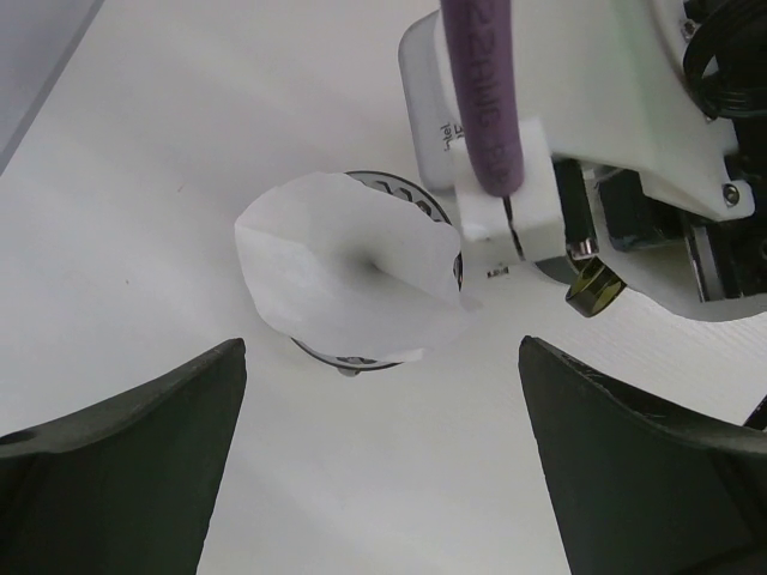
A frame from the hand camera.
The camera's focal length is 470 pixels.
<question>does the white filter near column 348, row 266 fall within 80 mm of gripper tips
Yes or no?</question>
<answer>No.</answer>
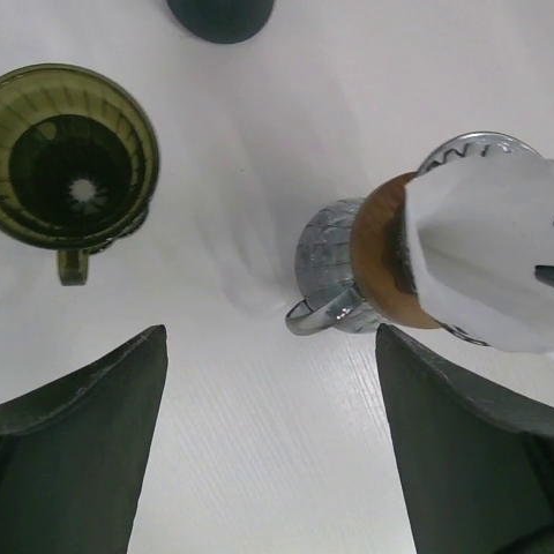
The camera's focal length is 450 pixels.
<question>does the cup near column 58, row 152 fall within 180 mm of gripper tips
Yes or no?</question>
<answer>No.</answer>
